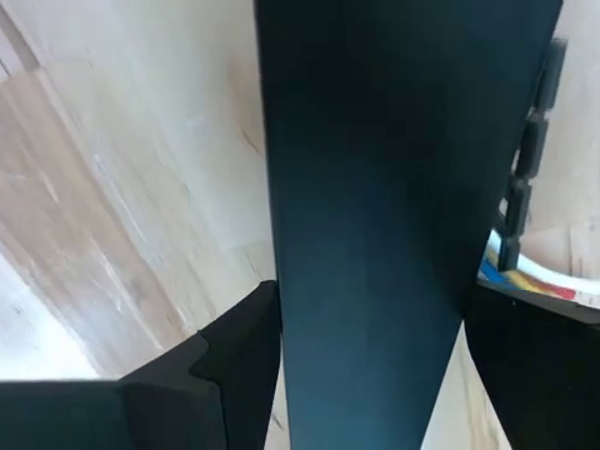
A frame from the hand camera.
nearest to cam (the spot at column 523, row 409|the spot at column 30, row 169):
The spot at column 523, row 409.
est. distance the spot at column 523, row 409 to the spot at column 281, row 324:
55 mm.
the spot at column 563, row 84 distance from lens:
115 mm.
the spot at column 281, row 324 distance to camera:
98 mm.
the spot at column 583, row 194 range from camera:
131 mm.
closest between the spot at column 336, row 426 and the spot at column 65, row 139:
The spot at column 336, row 426.
